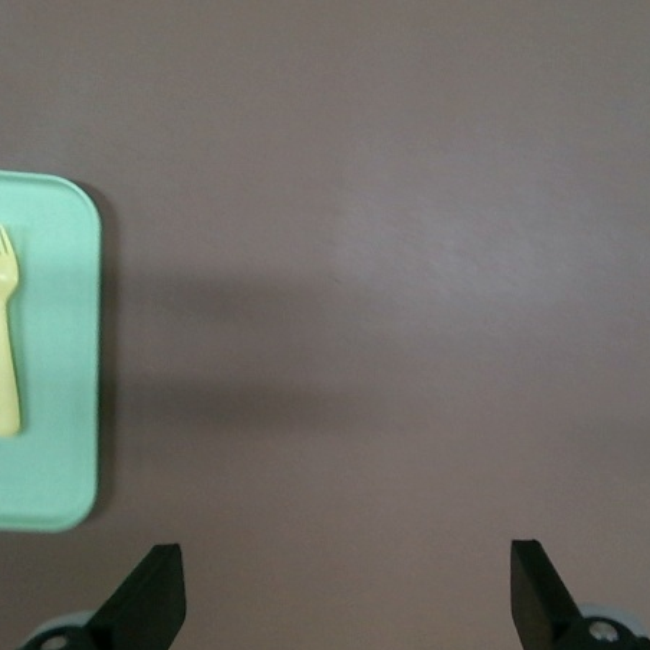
Gripper vs the fork in the camera picture: move up or move down to point straight at it? Up.
Compared with the jaws, is the tray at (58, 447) on the left or the right? Left.
Tool tip moves 50 centimetres along its heading. Still short of the tray afterwards? Reply YES or NO. NO.
Advance the TCP 50 centimetres along its approach direction: would it remain short of the fork? Reply YES or NO. NO.
The fork, left of the hand or right of it? Left.
